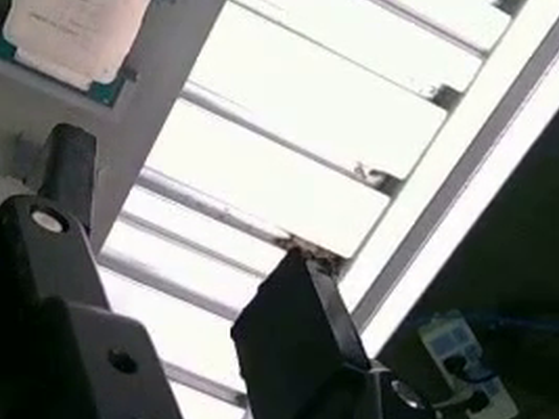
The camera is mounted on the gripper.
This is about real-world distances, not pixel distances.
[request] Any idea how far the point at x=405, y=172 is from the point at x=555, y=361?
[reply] My estimate is 114.6 centimeters.
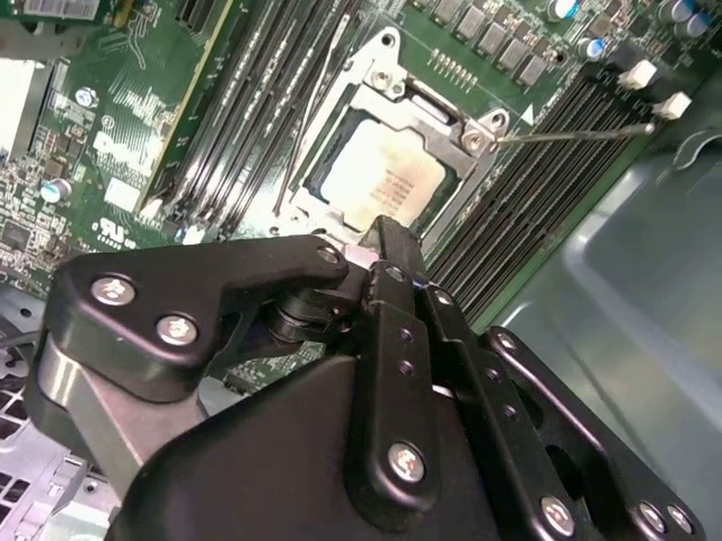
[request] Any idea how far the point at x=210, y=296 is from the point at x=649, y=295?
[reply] My estimate is 16.1 centimeters.
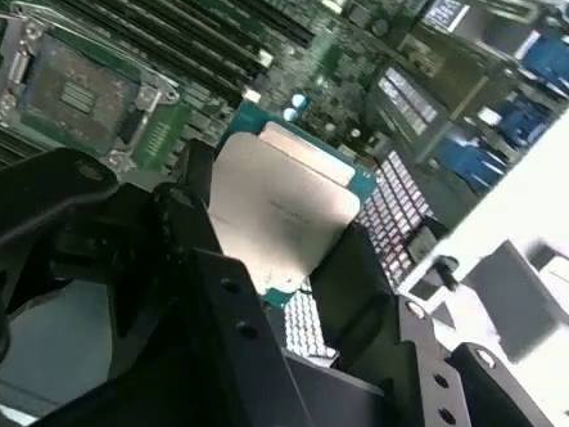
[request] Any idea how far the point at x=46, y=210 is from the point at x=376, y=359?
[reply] My estimate is 7.2 centimeters.
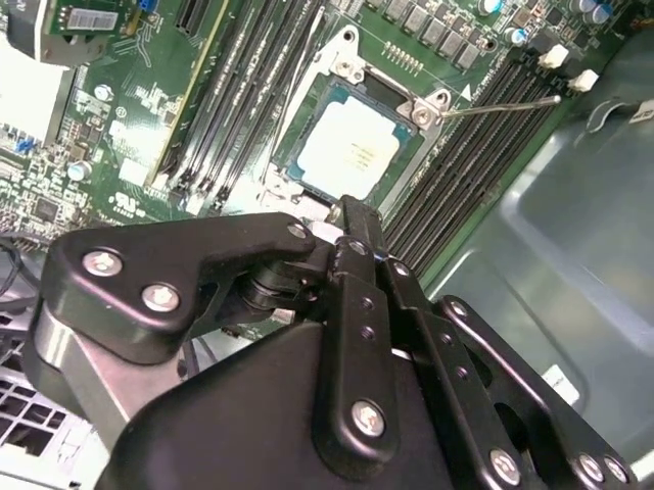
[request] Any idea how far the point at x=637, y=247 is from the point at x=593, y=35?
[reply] My estimate is 11.7 centimeters.
